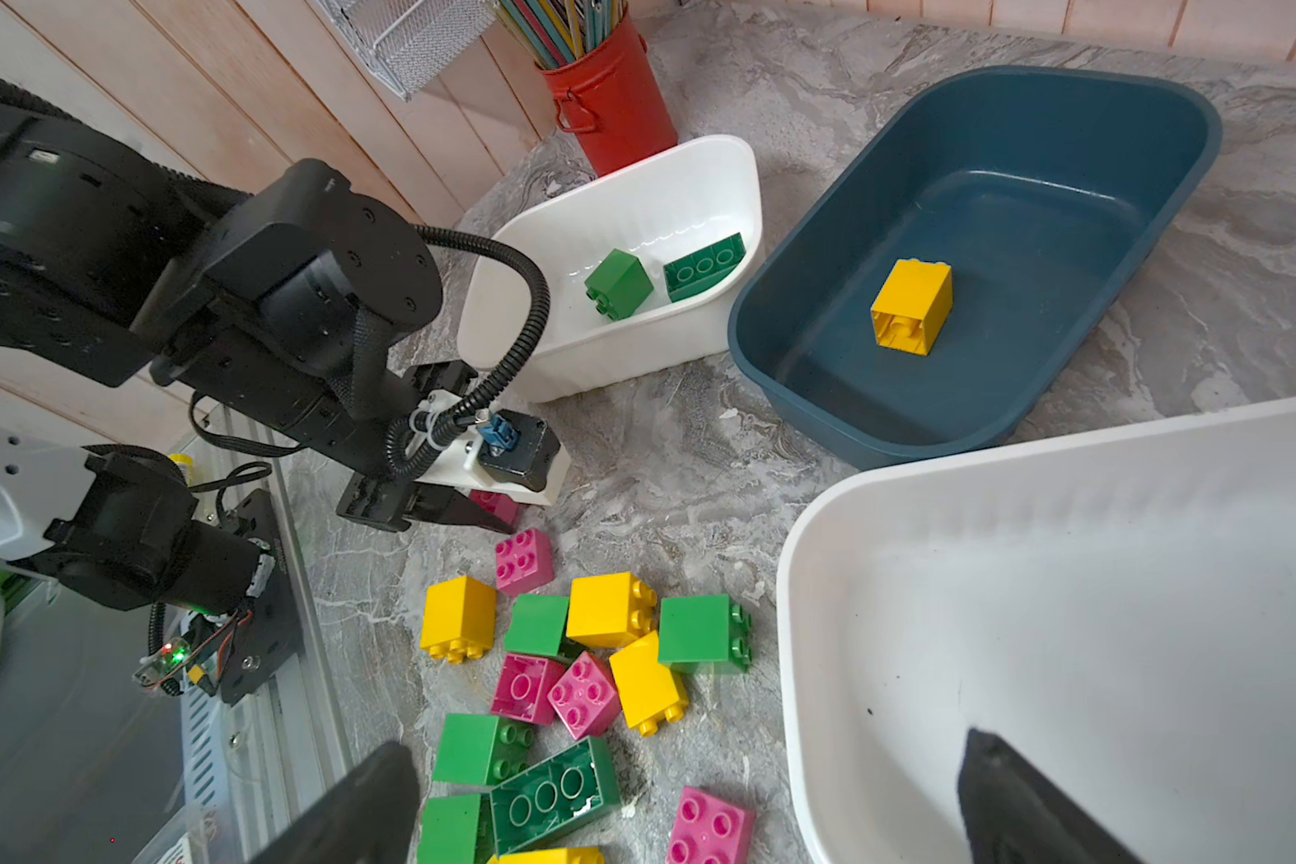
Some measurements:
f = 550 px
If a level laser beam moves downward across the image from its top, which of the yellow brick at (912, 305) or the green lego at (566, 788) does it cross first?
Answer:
The yellow brick
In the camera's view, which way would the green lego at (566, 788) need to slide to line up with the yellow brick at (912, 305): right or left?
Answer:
Right
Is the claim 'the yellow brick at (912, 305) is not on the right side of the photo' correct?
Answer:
No
